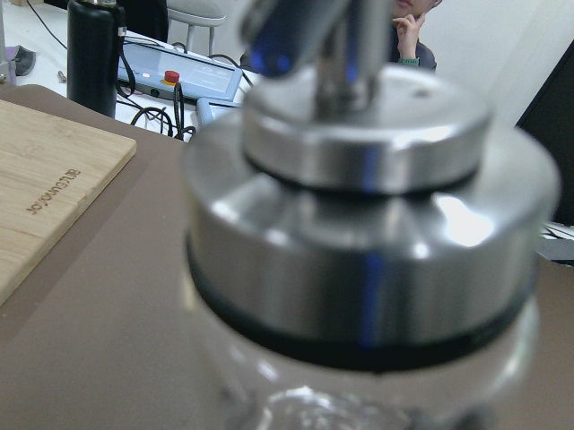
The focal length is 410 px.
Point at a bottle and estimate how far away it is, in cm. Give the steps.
Location: (96, 21)
Edge pixels: (67, 57), (118, 58)
Apparent span = √((118 - 67)² + (58 - 57)²) = 51 px
True span ≈ 7.0 cm
Distance from the camera = focal length · true span / apparent span = 410 · 7.0 / 51 = 56.3 cm
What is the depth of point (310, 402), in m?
0.21
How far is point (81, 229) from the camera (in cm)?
33.9
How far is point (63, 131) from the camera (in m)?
0.41
